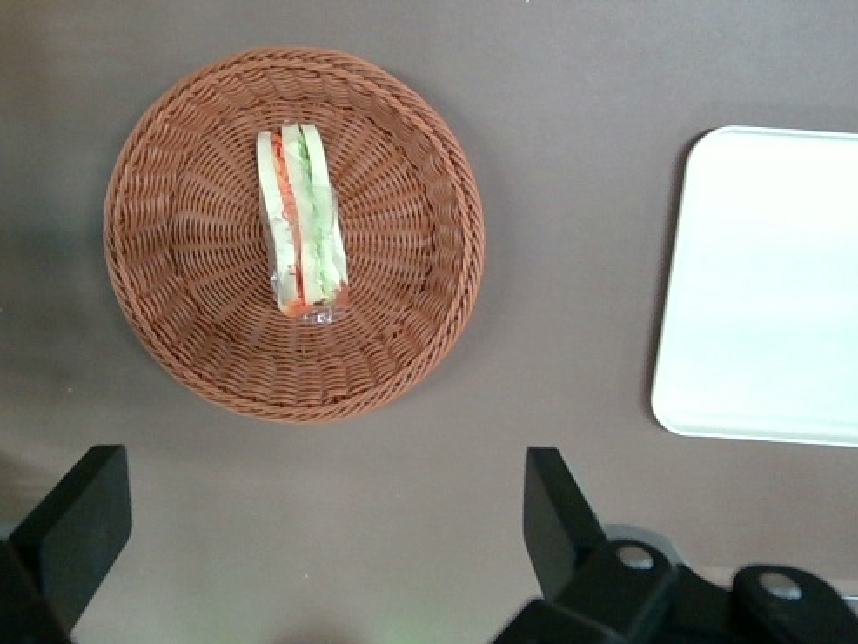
(1) To get the tool pointing straight at the sandwich at x=294, y=180, which way do I go and by how much? I need it in inches. Just the number. Positive means left and down.
Solution: [2.0, -1.6]
(2) How far in front of the end effector tip, along its axis, is the sandwich at x=294, y=180? I need it in inches. Just the number.
Solution: 13.5
